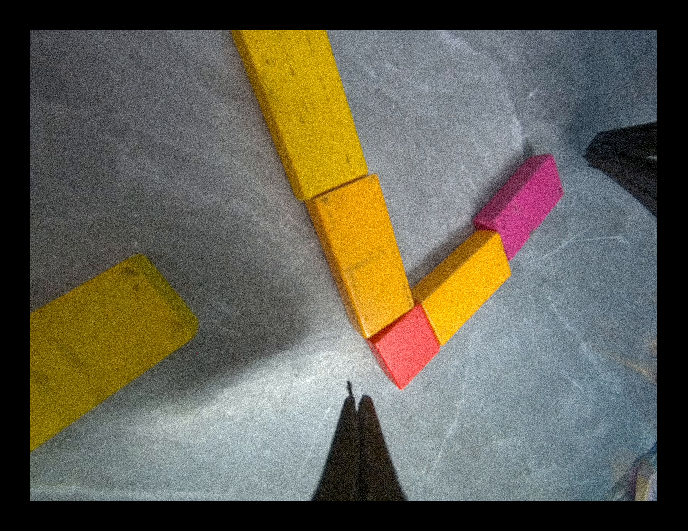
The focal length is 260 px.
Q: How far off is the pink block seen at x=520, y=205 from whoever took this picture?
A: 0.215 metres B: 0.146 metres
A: B
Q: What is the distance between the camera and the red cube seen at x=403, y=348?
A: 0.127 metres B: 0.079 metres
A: A
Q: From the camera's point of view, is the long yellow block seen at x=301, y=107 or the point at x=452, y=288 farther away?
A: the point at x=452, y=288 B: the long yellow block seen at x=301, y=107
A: A
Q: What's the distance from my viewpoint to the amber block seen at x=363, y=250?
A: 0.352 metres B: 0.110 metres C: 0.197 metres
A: B
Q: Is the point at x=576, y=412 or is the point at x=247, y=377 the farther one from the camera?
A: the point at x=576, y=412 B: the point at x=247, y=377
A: A
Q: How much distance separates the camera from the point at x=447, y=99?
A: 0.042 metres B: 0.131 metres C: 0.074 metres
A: B
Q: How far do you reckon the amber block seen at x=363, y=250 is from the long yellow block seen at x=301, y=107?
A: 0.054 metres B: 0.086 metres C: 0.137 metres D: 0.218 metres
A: A
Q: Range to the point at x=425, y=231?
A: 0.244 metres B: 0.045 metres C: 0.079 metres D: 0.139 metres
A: D
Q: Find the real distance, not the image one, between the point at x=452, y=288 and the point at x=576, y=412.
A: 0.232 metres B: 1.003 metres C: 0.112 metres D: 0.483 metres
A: A
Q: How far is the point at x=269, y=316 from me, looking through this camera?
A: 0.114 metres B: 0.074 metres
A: A
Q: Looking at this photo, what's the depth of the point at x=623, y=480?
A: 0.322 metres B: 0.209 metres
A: A
